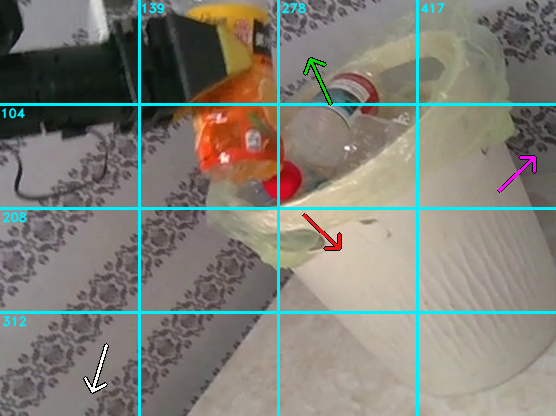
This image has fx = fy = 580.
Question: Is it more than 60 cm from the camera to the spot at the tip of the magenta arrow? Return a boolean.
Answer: true

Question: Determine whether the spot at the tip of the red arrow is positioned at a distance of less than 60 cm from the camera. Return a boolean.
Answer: true

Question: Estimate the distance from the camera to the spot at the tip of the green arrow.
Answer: 91.4 cm

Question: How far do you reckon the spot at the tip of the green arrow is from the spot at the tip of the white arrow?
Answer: 60.4 cm

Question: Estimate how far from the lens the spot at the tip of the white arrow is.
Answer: 84.3 cm

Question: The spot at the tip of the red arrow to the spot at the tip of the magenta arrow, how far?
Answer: 43.1 cm

